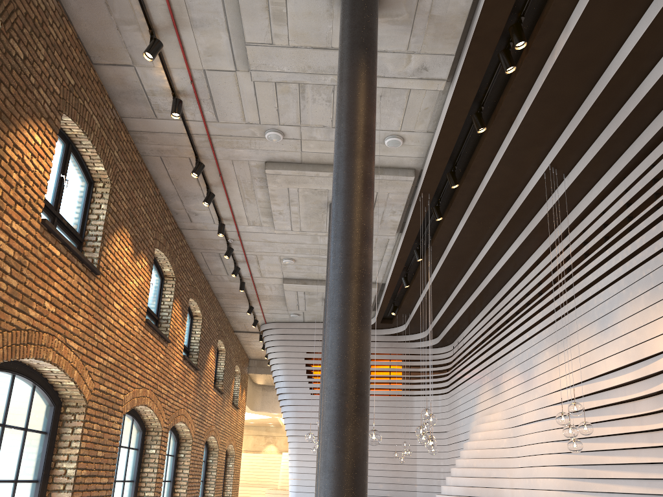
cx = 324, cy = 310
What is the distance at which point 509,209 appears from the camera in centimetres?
922

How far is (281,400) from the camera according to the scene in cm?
1782

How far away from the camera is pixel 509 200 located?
29.4 ft

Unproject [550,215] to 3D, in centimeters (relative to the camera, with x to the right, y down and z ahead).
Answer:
(340, -143, 863)

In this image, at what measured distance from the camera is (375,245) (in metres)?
11.8

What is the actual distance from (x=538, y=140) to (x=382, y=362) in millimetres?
10614

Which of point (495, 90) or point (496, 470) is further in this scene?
point (496, 470)

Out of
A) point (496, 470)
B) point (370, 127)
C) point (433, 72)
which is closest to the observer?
point (370, 127)

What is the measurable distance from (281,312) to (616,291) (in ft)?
36.0

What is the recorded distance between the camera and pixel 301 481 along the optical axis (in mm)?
16926

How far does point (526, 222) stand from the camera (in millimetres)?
9268

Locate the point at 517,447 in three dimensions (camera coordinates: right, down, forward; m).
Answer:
(3.44, 2.45, 10.18)

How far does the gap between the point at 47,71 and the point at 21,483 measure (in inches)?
177

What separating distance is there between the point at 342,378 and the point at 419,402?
12.6 m

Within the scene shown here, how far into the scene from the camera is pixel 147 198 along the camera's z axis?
941 centimetres

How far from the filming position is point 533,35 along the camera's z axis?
237 inches

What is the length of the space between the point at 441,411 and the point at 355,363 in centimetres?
1229

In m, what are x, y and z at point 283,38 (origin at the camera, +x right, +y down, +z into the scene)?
(-0.45, -2.96, 6.21)

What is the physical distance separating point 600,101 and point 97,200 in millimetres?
6324

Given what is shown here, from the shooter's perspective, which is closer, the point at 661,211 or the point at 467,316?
the point at 661,211

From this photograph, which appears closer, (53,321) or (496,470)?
(53,321)

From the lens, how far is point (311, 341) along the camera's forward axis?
17703mm

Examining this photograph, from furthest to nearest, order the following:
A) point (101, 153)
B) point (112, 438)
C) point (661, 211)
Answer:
point (112, 438) → point (101, 153) → point (661, 211)
